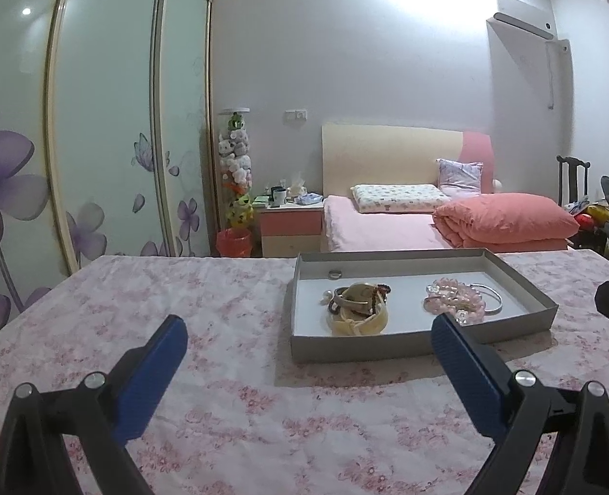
the point at [365, 214] distance from viewpoint ... 1.82 metres
proximity winner the point at [234, 194] vs the point at [80, 233] ... the point at [80, 233]
the point at [428, 57] camera range ... 1.91 metres
distance from camera to the point at [181, 153] ... 1.69 metres
the point at [181, 153] / the point at [80, 233] distance ... 0.99 metres
depth to the point at [461, 77] ... 1.94 metres
